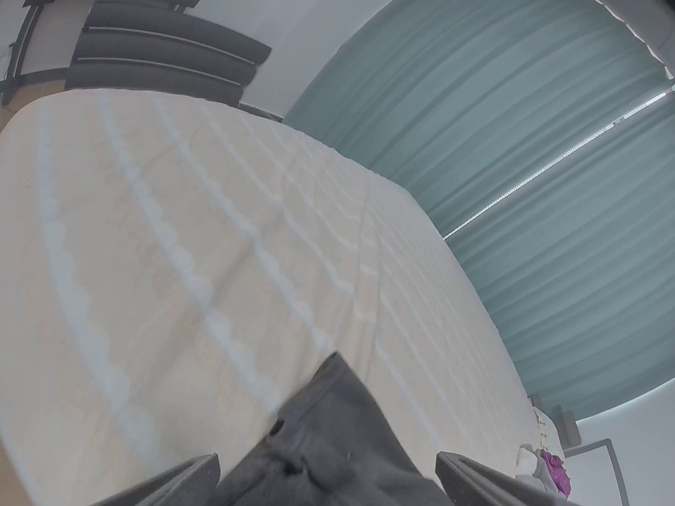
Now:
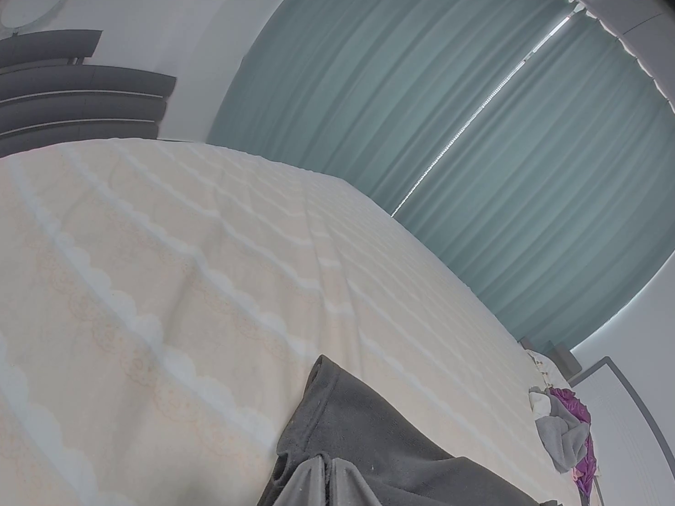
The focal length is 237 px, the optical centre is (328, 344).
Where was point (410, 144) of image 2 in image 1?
[481, 174]
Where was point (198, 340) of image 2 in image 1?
[239, 309]
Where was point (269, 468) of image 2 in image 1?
[267, 427]
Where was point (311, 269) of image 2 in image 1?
[349, 273]
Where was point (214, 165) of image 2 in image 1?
[288, 149]
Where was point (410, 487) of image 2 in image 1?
[376, 482]
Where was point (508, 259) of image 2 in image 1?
[544, 314]
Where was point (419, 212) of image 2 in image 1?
[471, 242]
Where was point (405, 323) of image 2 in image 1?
[421, 345]
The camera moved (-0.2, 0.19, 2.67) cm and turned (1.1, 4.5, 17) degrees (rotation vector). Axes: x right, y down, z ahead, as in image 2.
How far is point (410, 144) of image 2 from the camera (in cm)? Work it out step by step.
In image 1: (481, 174)
Lens distortion: too large to triangulate
Depth ≈ 111.6 cm
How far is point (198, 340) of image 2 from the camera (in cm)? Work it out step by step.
In image 1: (239, 309)
Lens distortion: too large to triangulate
Depth ≈ 13.9 cm
